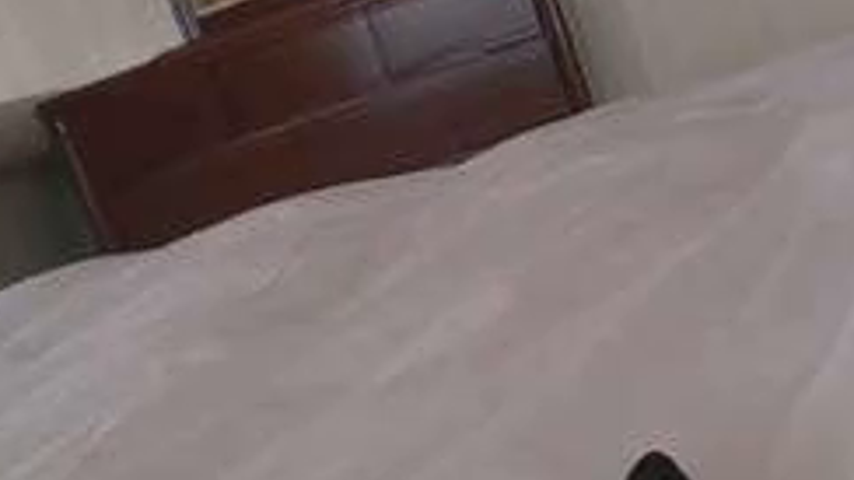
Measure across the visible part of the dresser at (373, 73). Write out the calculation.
Actual size ≈ 115.2 cm
Opposite edges: (63, 161), (562, 20)
Apparent size = √((562 - 63)² + (161 - 20)²) = 519 px
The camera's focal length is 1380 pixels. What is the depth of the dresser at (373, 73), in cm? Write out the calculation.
Depth = focal length · actual size / apparent size = 1380 · 115.2 / 519 = 306.3 cm
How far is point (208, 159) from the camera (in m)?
3.019
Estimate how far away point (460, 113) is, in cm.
297.0
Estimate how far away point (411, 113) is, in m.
2.975
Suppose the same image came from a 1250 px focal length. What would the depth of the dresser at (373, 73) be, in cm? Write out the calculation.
Depth = focal length · actual size / apparent size = 1250 · 115.2 / 519 = 277.5 cm
